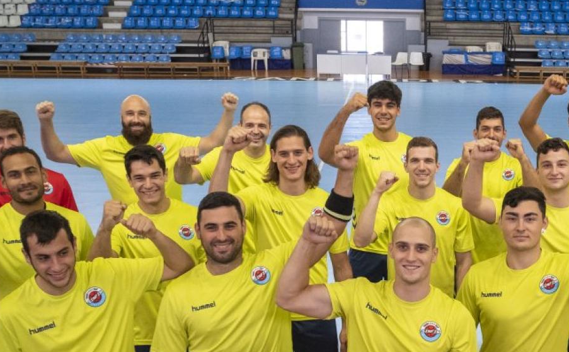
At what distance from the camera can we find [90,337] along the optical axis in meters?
3.33

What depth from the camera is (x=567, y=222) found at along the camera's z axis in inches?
150

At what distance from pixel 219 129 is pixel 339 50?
27243mm

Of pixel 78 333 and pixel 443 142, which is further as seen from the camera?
pixel 443 142

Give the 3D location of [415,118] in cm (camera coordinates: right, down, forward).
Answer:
(328, -143, 1626)

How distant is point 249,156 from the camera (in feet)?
17.6

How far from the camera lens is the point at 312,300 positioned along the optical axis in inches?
123

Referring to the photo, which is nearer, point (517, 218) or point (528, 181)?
point (517, 218)

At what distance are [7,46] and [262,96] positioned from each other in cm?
1432

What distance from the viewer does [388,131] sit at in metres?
5.34

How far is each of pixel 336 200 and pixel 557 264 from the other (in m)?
1.18

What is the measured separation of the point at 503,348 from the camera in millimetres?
3100

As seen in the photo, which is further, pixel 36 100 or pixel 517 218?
pixel 36 100

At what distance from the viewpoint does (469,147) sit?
3.59 m

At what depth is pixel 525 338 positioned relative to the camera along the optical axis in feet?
10.0

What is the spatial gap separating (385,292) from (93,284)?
56.7 inches

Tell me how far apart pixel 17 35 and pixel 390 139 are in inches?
1159

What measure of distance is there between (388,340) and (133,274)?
1.40 m

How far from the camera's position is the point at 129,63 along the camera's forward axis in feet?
95.3

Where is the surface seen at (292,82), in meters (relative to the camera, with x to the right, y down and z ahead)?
(0.44, -3.42, 25.63)

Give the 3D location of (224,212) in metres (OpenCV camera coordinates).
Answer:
(-0.28, 0.19, 3.33)

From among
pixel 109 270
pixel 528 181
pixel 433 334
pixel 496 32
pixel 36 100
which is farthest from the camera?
pixel 496 32

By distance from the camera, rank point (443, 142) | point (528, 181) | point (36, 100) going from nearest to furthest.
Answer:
point (528, 181) < point (443, 142) < point (36, 100)
